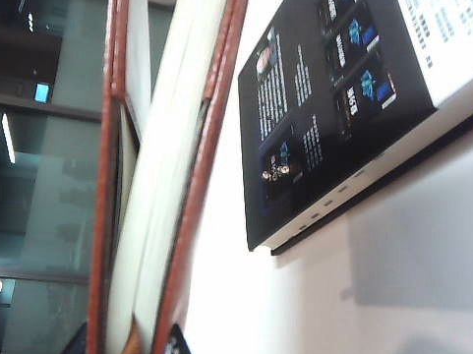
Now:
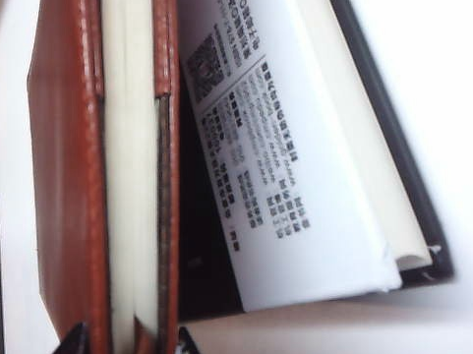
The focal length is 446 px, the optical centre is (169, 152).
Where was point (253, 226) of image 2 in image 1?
[446, 41]
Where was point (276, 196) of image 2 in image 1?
[467, 9]
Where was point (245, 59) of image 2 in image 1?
out of view
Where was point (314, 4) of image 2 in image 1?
out of view
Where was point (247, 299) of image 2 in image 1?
[437, 97]
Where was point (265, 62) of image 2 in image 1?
out of view
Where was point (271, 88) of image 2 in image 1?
out of view
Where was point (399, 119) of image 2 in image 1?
out of view
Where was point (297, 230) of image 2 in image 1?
out of view
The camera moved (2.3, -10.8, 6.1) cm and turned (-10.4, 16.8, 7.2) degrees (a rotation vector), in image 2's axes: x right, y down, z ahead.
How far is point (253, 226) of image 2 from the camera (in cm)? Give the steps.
Same point in image 1: (446, 41)
Lens distortion: small
Without the rotation = (446, 41) rotated by (10.4, -16.8, -7.2) degrees = (281, -55)
Shift in y = -55 - 226 = -281 px
Pixels from centre = -55 - 152 = -207 px
Depth = (focal length * move down - pixels from centre * move ahead) / shift = (446 * (-10.8) - (-207) * 6.1) / (-281) = (-4816.8 - (-1262.7)) / (-281) = -3554.1 / (-281) = 12.6 cm
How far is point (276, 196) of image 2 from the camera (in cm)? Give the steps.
Same point in image 1: (467, 9)
Lens distortion: small
Without the rotation = (467, 9) rotated by (10.4, -16.8, -7.2) degrees = (297, -88)
Shift in y = -88 - 196 = -284 px
Pixels from centre = -88 - 152 = -240 px
Depth = (focal length * move down - pixels from centre * move ahead) / shift = (446 * (-10.8) - (-240) * 6.1) / (-284) = (-4816.8 - (-1464)) / (-284) = -3352.8 / (-284) = 11.8 cm
